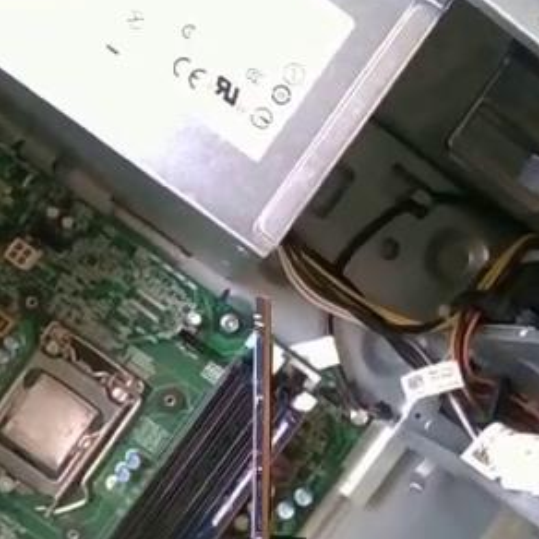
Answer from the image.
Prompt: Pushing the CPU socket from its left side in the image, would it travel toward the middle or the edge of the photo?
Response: the middle

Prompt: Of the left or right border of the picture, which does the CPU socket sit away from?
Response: right

